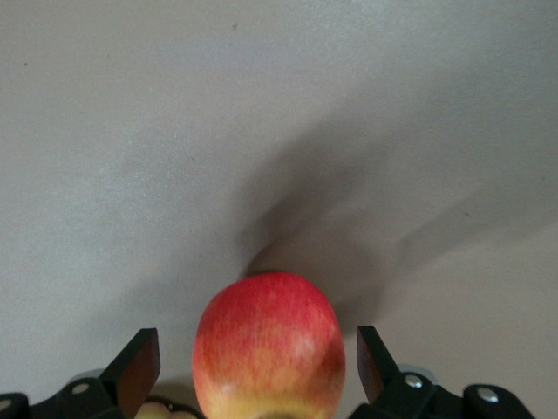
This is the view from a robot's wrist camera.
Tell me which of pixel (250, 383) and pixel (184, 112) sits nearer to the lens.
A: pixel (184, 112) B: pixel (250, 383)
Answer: B
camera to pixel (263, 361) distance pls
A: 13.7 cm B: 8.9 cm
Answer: A
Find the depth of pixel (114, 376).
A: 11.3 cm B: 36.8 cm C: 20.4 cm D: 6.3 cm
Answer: A
